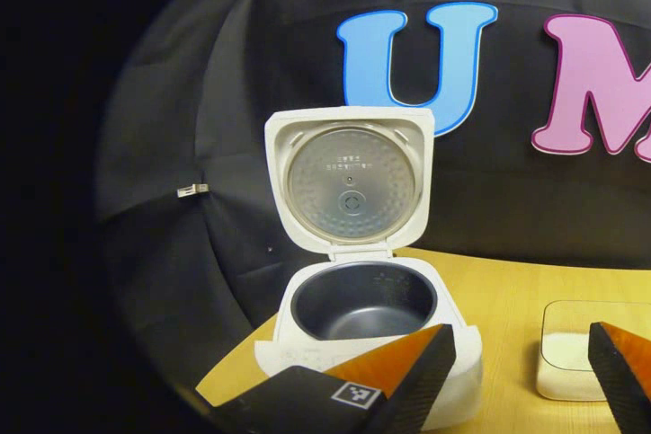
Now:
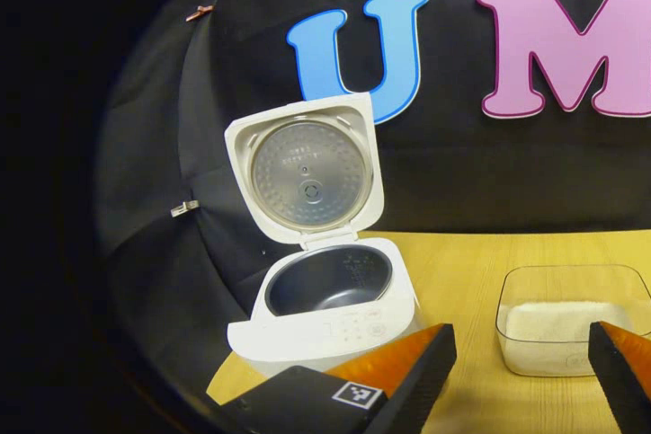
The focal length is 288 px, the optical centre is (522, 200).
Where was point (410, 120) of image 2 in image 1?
[455, 141]
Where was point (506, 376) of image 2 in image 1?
[535, 399]
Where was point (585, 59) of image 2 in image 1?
[637, 105]
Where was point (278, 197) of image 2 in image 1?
[313, 203]
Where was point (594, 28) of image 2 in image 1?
[650, 75]
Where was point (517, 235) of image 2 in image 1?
[538, 264]
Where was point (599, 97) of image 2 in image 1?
[642, 143]
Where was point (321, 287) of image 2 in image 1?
[346, 301]
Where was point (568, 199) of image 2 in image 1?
[595, 235]
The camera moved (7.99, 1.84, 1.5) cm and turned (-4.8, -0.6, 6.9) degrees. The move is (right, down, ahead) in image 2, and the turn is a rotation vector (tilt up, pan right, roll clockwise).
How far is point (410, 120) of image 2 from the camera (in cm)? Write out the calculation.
Match in image 1: (455, 141)
Lens distortion: too large to triangulate
Estimated depth ≈ 51.8 cm
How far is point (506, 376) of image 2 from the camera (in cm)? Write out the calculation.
Match in image 1: (535, 399)
Lens distortion: too large to triangulate
Estimated depth ≈ 32.5 cm
